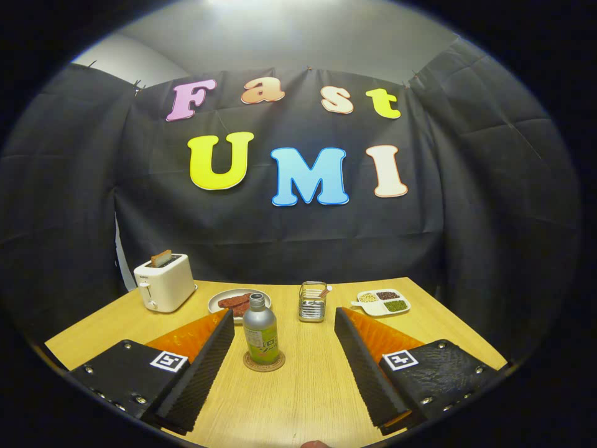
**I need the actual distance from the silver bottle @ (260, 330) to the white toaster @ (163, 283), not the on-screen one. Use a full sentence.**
A straight line from the silver bottle @ (260, 330) to the white toaster @ (163, 283) would be 392 millimetres long.

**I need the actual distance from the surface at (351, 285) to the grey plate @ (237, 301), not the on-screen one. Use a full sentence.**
A straight line from the surface at (351, 285) to the grey plate @ (237, 301) would be 396 millimetres long.

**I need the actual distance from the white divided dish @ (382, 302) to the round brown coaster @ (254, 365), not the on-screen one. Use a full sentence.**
A straight line from the white divided dish @ (382, 302) to the round brown coaster @ (254, 365) would be 401 millimetres long.

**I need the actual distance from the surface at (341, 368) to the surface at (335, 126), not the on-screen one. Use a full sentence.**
A straight line from the surface at (341, 368) to the surface at (335, 126) would be 967 millimetres long.

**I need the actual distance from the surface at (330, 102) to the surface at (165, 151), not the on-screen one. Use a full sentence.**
A straight line from the surface at (330, 102) to the surface at (165, 151) would be 871 millimetres long.

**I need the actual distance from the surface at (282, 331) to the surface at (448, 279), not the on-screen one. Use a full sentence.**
A straight line from the surface at (282, 331) to the surface at (448, 279) would be 725 millimetres long.

